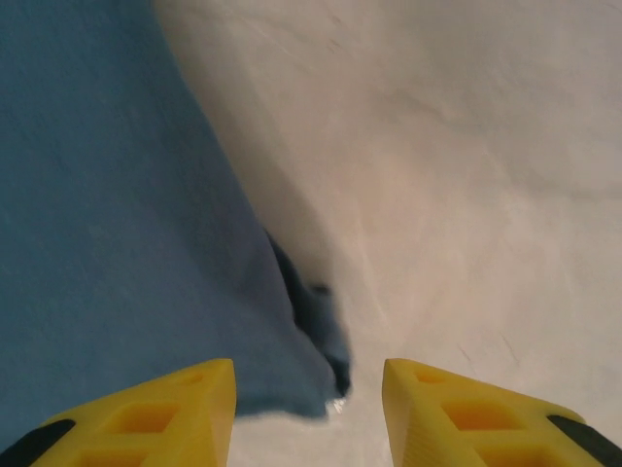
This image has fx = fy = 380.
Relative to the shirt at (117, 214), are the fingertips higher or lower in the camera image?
In the camera image, the fingertips appear lower than the shirt at (117, 214).
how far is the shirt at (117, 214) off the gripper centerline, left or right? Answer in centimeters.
To line the gripper up with the shirt at (117, 214), it needs to move 6.6 centimeters to the left.
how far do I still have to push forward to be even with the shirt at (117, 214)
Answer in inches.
The gripper's remaining advance to be level with the shirt at (117, 214) is 2.1 inches.
